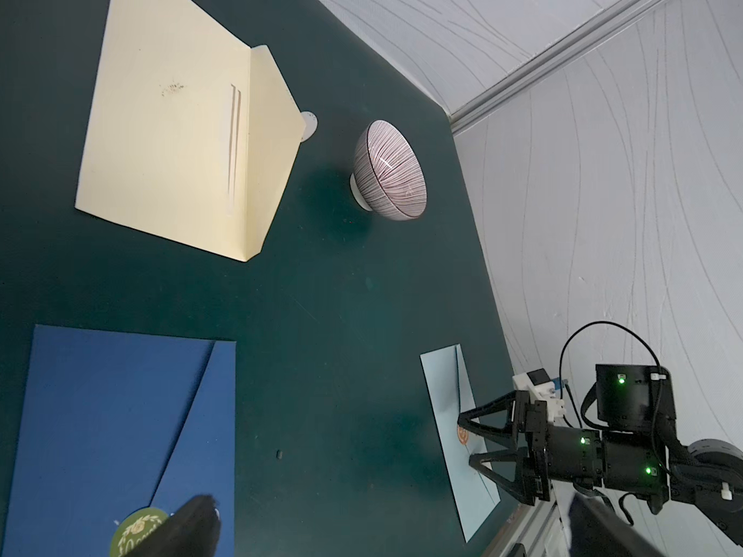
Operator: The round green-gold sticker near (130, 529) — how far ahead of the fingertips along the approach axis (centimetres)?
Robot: 6.4
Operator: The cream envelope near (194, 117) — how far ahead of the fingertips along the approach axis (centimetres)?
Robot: 26.7
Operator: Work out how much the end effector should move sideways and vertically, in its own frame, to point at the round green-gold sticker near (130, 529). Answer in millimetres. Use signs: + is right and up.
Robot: -145, -101
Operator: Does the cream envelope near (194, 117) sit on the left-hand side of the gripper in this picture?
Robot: Yes.
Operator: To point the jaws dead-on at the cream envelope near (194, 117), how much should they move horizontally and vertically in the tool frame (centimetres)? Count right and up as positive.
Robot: -16.3, 8.6
